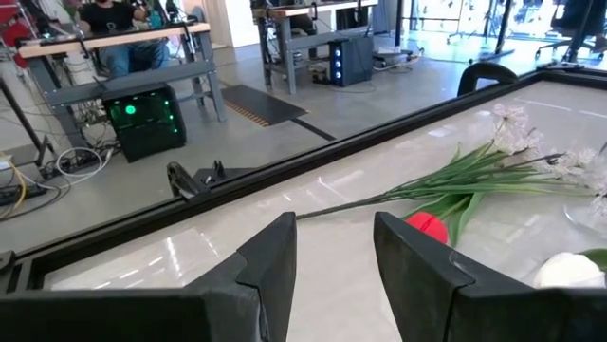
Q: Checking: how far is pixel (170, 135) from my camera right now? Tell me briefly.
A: Close to 259cm.
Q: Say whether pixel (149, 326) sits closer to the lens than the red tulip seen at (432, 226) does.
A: Yes.
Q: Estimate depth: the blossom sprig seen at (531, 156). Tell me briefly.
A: The camera is 30cm from the blossom sprig seen at (531, 156).
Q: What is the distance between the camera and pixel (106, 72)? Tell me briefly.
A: It's 277cm away.
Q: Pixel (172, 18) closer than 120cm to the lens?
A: No.
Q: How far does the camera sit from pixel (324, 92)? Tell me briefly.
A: Estimated at 302cm.
